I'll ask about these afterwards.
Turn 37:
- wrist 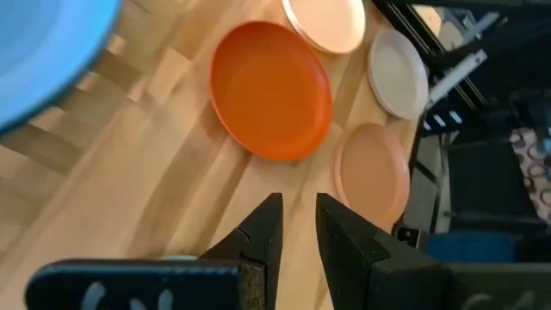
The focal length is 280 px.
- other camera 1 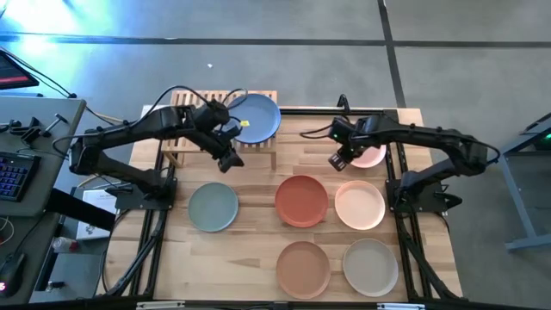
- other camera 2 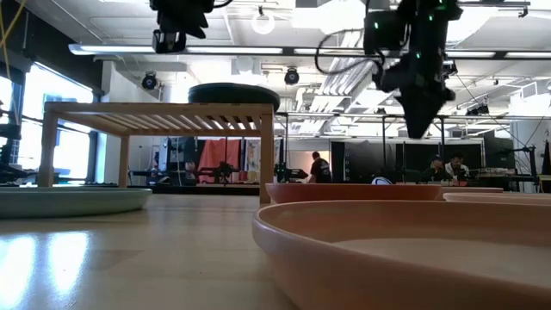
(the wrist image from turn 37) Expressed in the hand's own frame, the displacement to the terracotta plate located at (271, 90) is 20 millimeters to the left, 8 millimeters up and 322 millimeters forward.
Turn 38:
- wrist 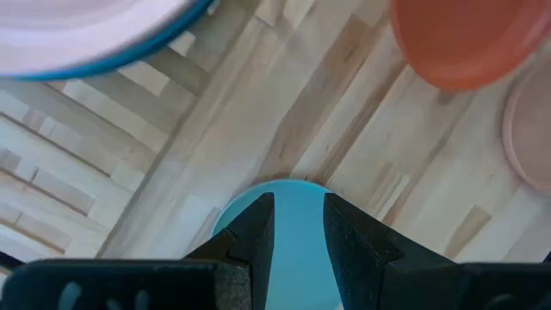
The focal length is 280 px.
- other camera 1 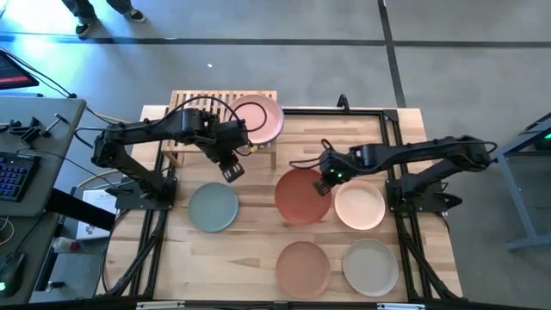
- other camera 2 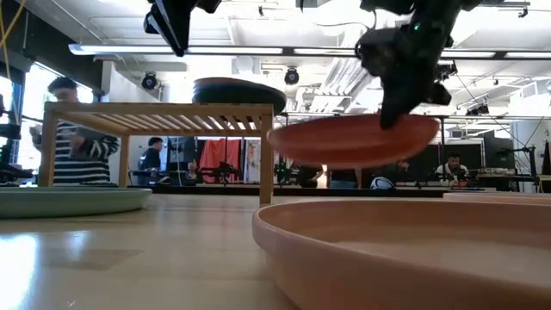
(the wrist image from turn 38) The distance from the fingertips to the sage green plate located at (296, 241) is 255 millimeters.
